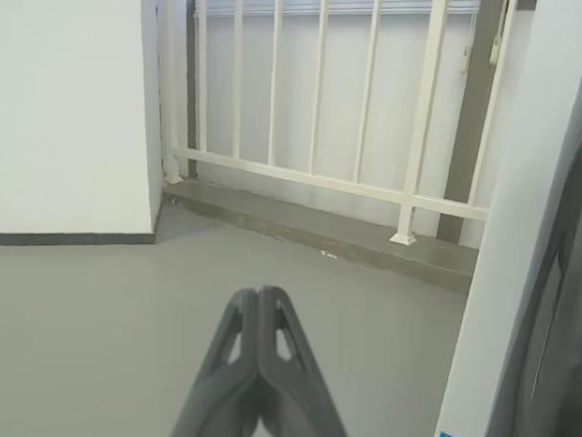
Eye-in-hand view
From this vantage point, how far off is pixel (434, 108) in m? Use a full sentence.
Relative to the camera, pixel (434, 108) sits at a depth of 1.31 metres.
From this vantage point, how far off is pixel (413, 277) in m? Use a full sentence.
Relative to the camera, pixel (413, 277) sits at a depth of 1.34 metres.
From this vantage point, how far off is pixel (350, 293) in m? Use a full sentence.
Relative to the camera, pixel (350, 293) sits at a depth of 1.26 metres.
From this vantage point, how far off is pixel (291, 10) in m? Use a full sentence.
Relative to the camera, pixel (291, 10) sits at a depth of 1.37 metres.
